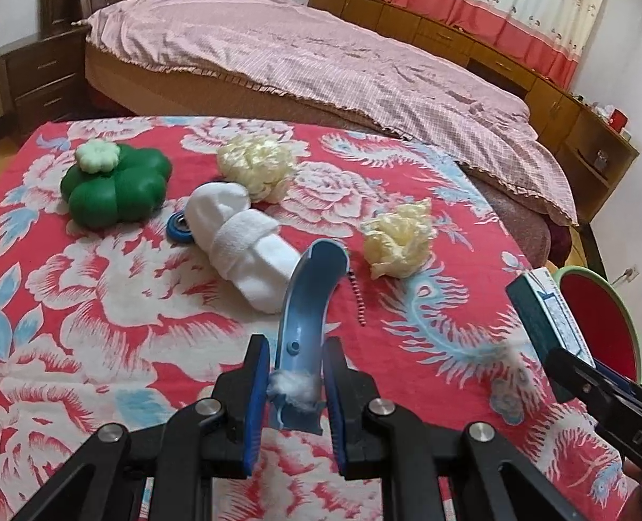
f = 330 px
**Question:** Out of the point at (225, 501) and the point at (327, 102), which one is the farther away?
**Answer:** The point at (327, 102)

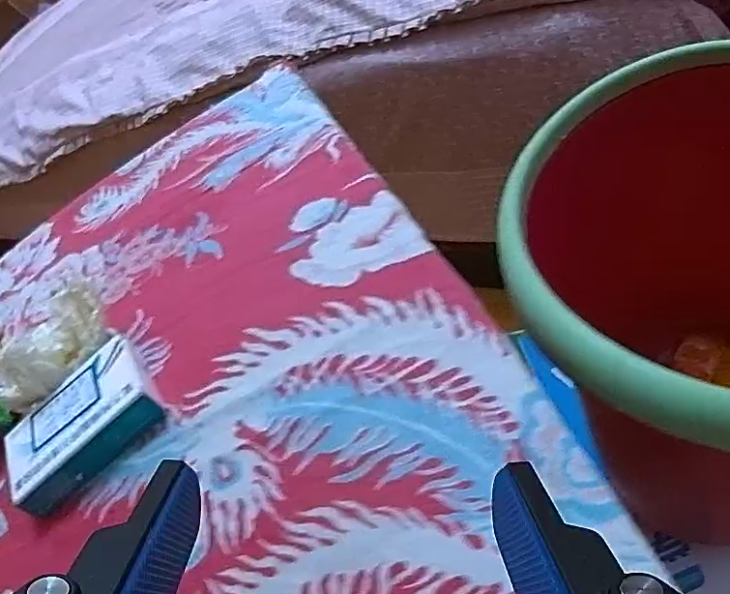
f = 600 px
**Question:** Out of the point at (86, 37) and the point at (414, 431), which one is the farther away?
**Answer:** The point at (86, 37)

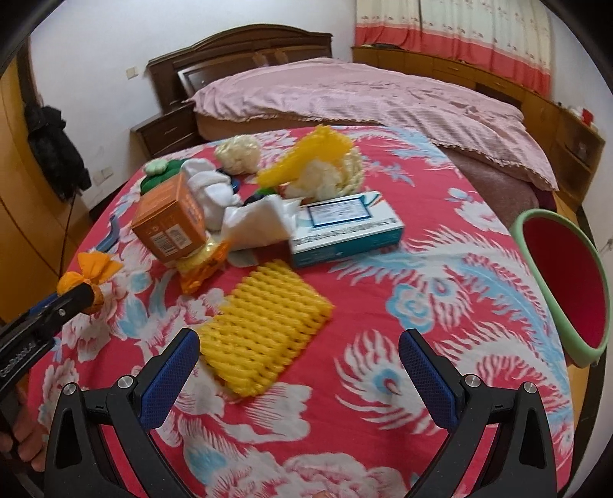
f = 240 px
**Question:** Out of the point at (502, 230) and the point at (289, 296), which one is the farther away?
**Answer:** The point at (502, 230)

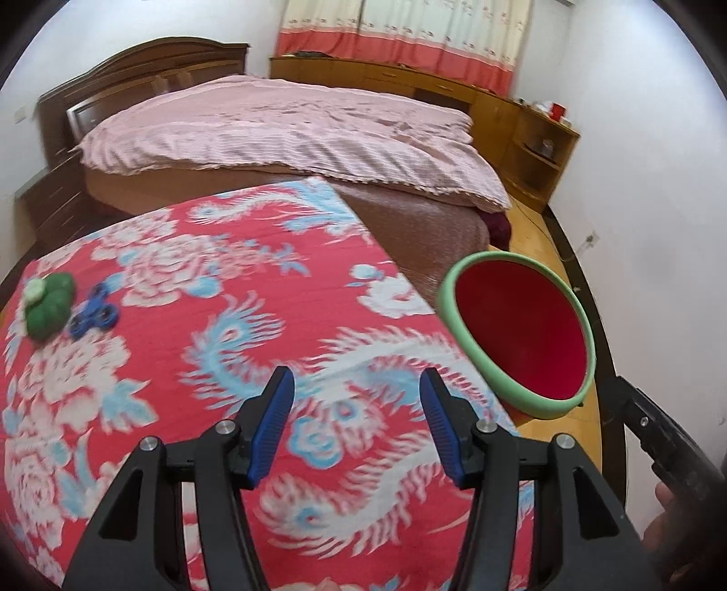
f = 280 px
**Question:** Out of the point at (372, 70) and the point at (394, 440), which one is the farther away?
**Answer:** The point at (372, 70)

